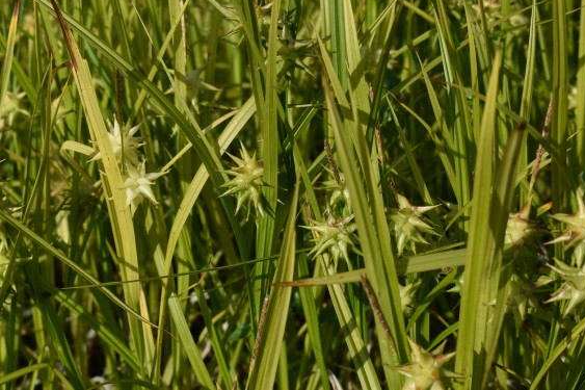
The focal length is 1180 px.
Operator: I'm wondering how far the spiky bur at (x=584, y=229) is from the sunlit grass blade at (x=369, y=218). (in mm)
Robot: 82
